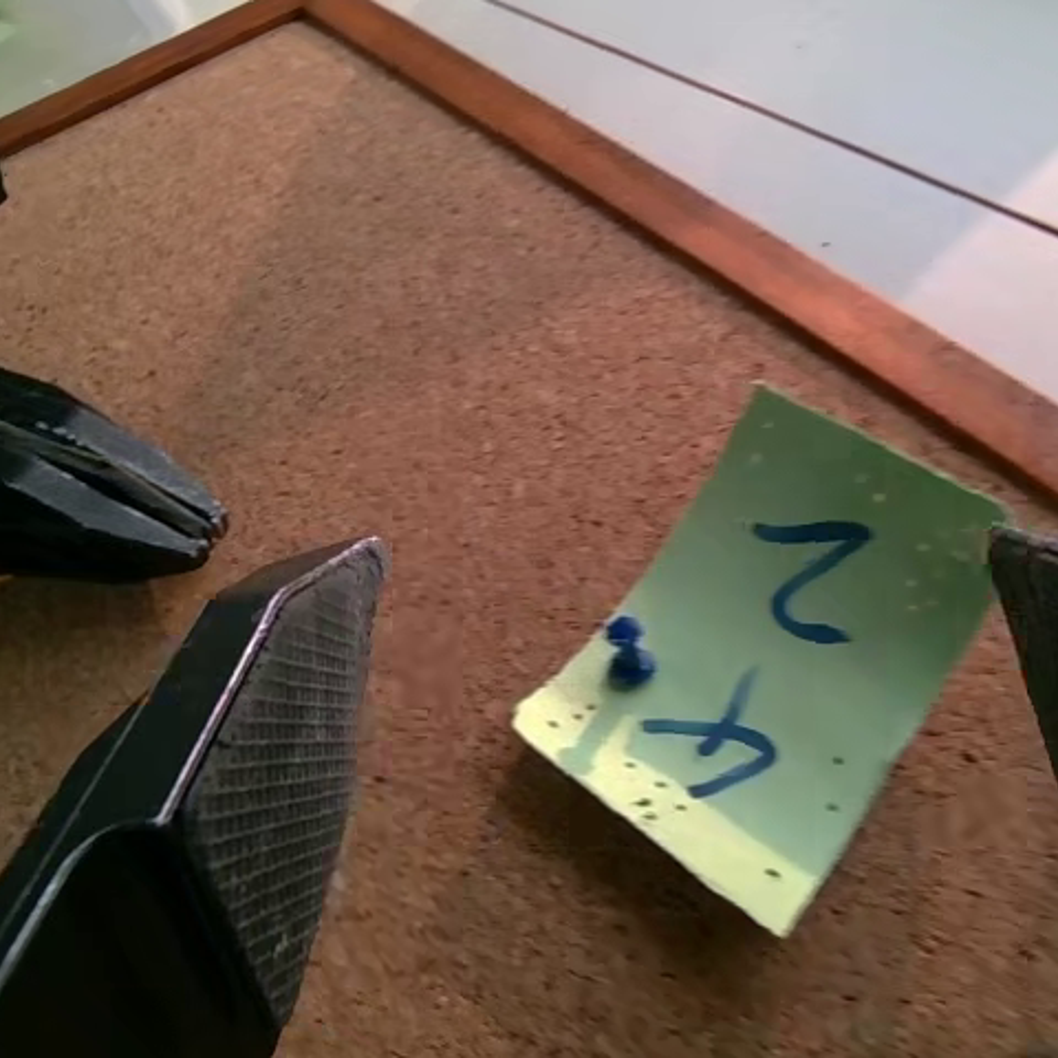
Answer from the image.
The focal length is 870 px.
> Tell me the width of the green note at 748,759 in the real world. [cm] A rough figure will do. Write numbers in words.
Seven centimetres.
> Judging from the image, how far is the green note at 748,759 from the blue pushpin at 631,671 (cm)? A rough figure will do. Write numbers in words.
Two centimetres.
